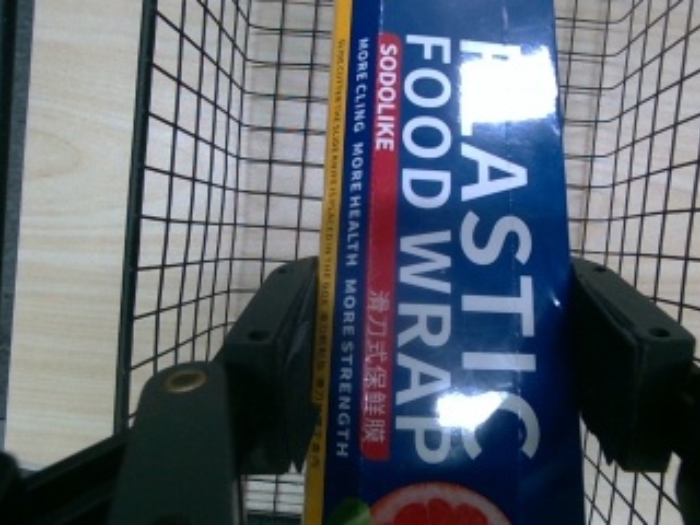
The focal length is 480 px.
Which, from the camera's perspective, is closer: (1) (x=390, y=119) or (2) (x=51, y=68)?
(1) (x=390, y=119)

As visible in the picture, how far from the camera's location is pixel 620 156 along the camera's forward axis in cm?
18.4

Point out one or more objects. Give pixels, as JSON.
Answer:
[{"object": "black wire basket", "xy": [650, 132]}]

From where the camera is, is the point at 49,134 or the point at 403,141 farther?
the point at 49,134

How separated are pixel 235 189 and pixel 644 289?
171 millimetres

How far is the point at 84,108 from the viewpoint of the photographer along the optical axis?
0.200 meters

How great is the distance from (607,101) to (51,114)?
0.224 metres

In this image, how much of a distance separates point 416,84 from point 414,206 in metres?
0.026

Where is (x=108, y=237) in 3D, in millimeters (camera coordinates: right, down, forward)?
(-98, -10, 203)

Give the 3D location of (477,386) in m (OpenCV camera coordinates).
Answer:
(0.021, 0.020, 0.075)

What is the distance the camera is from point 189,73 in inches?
7.57

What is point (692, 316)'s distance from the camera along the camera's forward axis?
18.4cm

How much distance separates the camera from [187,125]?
7.63 inches

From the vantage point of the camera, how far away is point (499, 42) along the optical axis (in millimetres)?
94

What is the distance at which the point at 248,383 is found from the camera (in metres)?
0.070

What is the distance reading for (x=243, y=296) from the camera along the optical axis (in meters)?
0.197

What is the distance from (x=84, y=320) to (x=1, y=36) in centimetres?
15.5

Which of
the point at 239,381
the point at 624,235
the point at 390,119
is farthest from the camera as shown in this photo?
the point at 624,235
